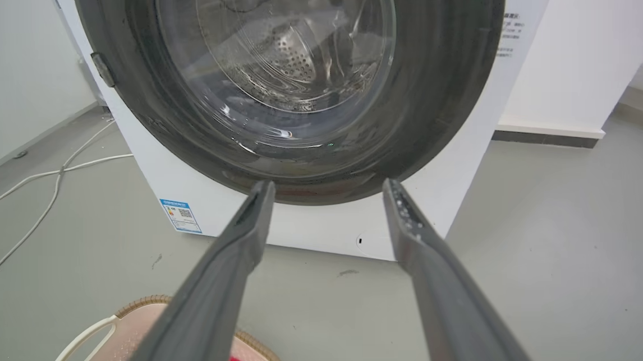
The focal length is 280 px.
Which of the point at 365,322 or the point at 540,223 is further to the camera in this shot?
the point at 540,223

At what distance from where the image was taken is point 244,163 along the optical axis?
1.463ft

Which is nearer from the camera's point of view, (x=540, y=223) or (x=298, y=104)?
(x=298, y=104)

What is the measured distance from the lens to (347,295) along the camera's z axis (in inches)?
23.34

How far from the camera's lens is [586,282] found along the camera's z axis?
59.7 cm

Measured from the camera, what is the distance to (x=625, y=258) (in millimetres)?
634

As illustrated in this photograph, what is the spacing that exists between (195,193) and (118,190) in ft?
1.585

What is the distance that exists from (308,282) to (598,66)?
3.271ft

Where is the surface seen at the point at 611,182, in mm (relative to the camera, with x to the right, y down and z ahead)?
(913, 7, 825)

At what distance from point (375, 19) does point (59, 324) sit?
81.5 centimetres

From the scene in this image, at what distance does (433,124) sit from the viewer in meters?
0.316

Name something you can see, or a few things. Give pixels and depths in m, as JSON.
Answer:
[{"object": "white side handle", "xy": [81, 340], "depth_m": 0.363}]

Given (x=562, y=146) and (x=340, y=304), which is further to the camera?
(x=562, y=146)

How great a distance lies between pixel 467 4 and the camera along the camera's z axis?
23.4cm

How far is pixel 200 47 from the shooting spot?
0.385 m

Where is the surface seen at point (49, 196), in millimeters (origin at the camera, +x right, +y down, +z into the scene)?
(-862, 51, 848)

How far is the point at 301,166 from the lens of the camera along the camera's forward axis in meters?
0.427

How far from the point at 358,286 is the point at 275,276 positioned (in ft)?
0.612
